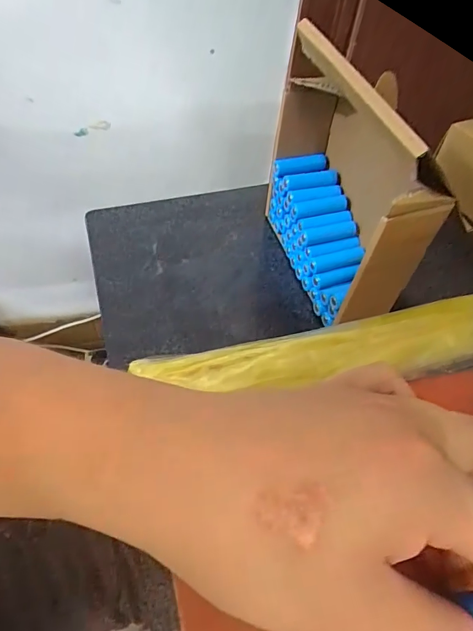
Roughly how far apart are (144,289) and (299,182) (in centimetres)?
17.1

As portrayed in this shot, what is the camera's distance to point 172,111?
63.9 centimetres

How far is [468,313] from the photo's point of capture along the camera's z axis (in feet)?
0.753

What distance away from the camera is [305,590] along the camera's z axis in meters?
0.116

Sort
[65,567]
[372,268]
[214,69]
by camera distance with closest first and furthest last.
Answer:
[372,268], [65,567], [214,69]

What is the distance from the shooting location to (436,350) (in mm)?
218

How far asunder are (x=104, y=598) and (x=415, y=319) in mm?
320

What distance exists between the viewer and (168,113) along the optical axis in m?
0.644

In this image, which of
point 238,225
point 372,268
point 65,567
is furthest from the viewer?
point 238,225

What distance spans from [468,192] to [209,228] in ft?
1.020

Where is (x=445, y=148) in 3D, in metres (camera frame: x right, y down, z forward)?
(0.226, -0.181, 0.454)

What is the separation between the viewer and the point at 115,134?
0.643m

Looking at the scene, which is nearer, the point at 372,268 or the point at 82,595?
the point at 372,268

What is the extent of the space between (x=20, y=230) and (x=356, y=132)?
579 millimetres

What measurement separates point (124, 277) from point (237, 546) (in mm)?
306

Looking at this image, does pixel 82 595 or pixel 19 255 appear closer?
pixel 82 595

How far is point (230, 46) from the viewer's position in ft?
1.819

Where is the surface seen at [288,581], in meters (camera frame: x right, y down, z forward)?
(0.014, 0.073, 0.116)

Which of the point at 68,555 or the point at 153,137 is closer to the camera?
the point at 68,555

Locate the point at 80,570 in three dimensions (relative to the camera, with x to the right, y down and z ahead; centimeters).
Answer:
(-12.4, 20.2, 33.3)

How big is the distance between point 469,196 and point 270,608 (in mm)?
510

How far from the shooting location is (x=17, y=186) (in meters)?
0.634

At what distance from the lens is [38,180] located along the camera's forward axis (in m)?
0.626
